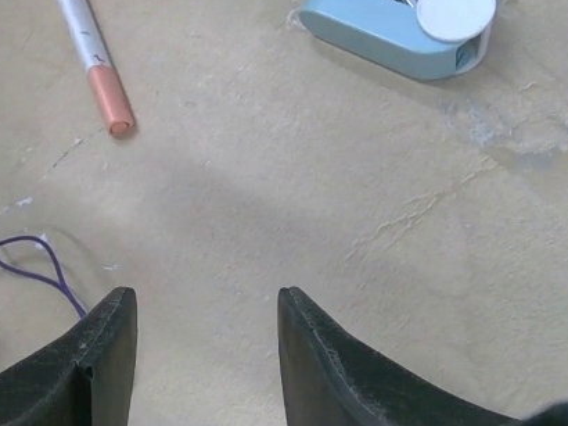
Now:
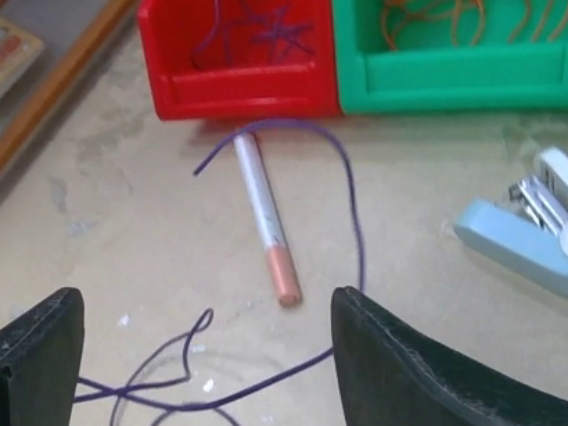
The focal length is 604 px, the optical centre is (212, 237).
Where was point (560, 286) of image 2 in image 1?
[418, 71]
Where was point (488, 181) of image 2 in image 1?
out of view
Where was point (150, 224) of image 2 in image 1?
out of view
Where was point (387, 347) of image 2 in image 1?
on the gripper
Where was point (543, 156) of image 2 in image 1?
out of view
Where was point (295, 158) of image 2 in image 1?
out of view
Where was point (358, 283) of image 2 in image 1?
[198, 98]
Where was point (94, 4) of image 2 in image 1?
out of view
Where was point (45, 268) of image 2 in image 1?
out of view
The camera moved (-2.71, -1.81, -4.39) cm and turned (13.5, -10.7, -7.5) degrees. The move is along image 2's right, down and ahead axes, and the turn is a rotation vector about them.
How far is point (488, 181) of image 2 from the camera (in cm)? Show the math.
In image 1: out of view, so can't triangulate
Estimated depth ≈ 30.3 cm
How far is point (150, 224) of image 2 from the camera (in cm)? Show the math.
In image 1: out of view, so can't triangulate
Estimated depth ≈ 38.4 cm
